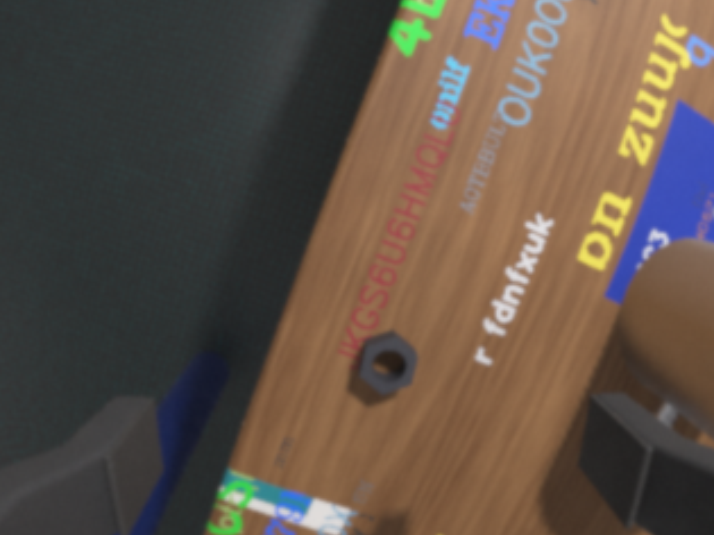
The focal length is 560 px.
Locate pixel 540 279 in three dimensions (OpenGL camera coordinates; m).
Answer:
(0.069, -0.004, -0.204)

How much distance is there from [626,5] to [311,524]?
0.817ft

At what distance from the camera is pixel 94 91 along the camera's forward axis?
102.2 centimetres

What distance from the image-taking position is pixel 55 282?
3.560 ft

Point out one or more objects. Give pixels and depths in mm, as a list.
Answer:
- mug (710, 336): 148 mm
- nut (397, 372): 203 mm

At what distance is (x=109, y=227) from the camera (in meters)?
1.072

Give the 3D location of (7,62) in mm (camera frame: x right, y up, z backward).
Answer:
(-747, 469, -997)

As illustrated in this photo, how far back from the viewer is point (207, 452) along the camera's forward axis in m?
1.165

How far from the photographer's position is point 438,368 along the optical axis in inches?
8.19

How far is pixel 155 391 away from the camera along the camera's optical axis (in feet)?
3.725

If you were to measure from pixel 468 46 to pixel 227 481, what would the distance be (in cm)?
19.4

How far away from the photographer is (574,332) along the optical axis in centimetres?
20.8

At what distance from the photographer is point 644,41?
7.44 inches
